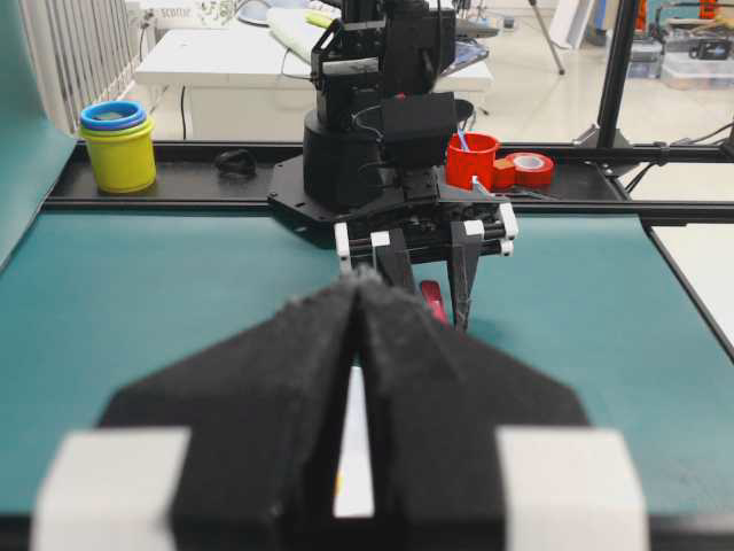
**Question:** what's the real distance pixel column 107, row 292 to pixel column 404, row 60
A rough figure will do.
**Answer:** Approx. 13 inches.

**Question:** how far between pixel column 404, row 129 and pixel column 287, row 191
A rough figure will do.
**Answer:** Approx. 13 inches.

**Question:** Tell me the distance from the viewpoint to pixel column 287, row 191. A rough figure will do.
**Answer:** Approx. 31 inches.

**Question:** If I'm looking through this camera, how far away is pixel column 83, row 257? A rough figure will do.
**Answer:** Approx. 28 inches.

**Question:** Camera-to-pixel column 127, row 266 range? A rough figure will do.
**Answer:** Approx. 28 inches.

**Question:** Looking at this photo, is pixel column 404, row 129 or pixel column 616, row 223 farther from where the picture was taken?
**Answer:** Pixel column 616, row 223.

**Question:** Which object, pixel column 107, row 292 or pixel column 404, row 60, has more distance to the camera?
**Answer:** Pixel column 107, row 292.

